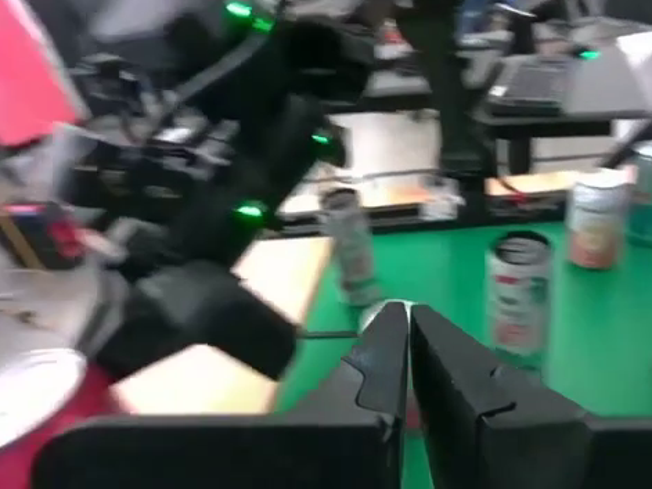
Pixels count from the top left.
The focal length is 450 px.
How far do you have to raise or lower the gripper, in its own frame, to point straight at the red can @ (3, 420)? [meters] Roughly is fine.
Down 0.07 meters.
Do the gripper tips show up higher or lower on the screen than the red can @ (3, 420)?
Higher.
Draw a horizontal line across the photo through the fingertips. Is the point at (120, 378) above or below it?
Below.
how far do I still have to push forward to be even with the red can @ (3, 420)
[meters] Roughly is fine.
0.04 meters.
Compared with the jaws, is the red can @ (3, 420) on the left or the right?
Left.
